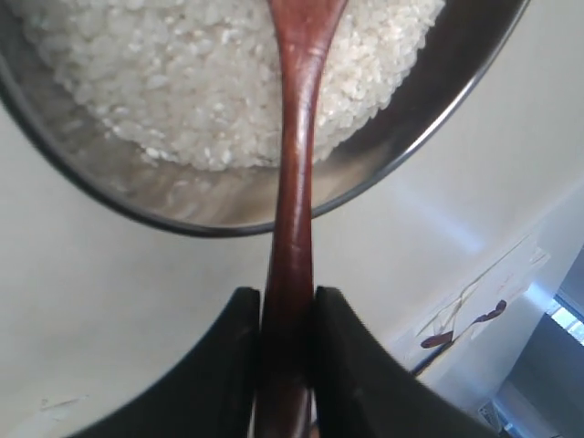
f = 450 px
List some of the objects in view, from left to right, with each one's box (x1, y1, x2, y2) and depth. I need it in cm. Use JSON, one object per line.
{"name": "dark metal bowl", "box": [0, 0, 528, 237], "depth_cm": 14.1}
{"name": "white rice", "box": [5, 0, 444, 170], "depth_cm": 11.3}

